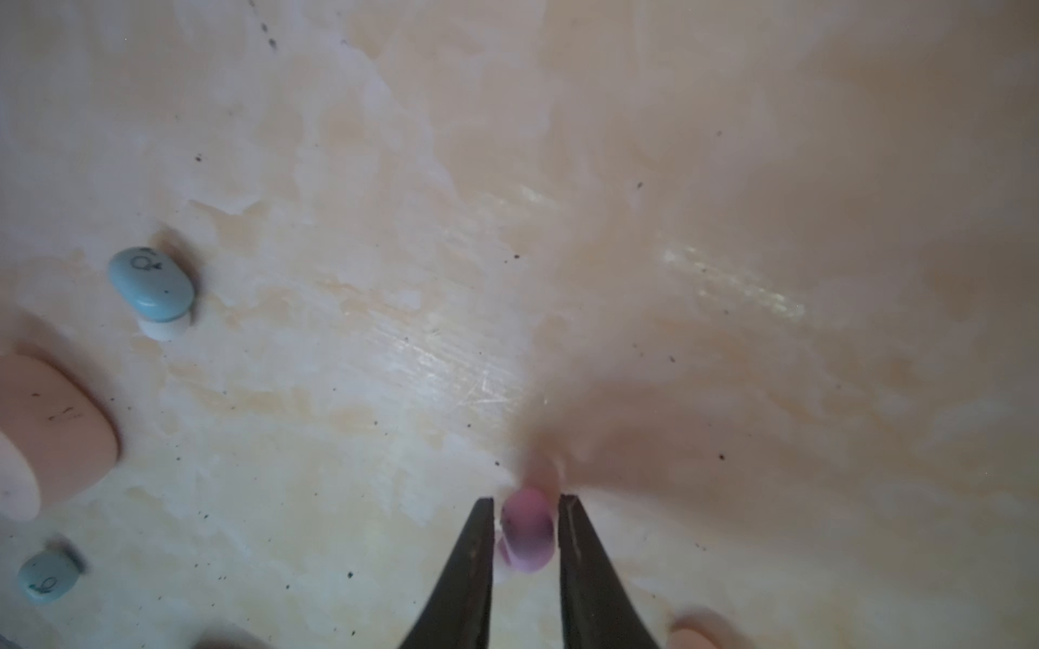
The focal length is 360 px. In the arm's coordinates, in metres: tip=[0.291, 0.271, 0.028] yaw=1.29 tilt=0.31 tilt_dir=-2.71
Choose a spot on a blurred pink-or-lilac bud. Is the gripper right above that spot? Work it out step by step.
Blurred pink-or-lilac bud: pixel (526, 530)
Spot straight below the gripper: (525, 515)
Offset right in the picture ≈ 0.001 m
Offset up in the picture ≈ -0.002 m
Picture right, in the arm's axes = (cos(yaw), sin(yaw)) = (cos(1.29), sin(1.29)) = (0.277, 0.961)
Picture up, in the arm's axes = (-sin(yaw), cos(yaw)) = (-0.961, 0.277)
Move = offset right × picture right + offset up × picture up = 0.001 × (0.277, 0.961) + (-0.002) × (-0.961, 0.277) = (0.002, 0.000) m
Goal = tip + move = (0.291, 0.271) + (0.002, 0.000) = (0.293, 0.271) m
Distance to move = √(0.002² + 0.000²) = 0.002 m
Lined up (within 0.02 m)? 0.002 < 0.02, so yes
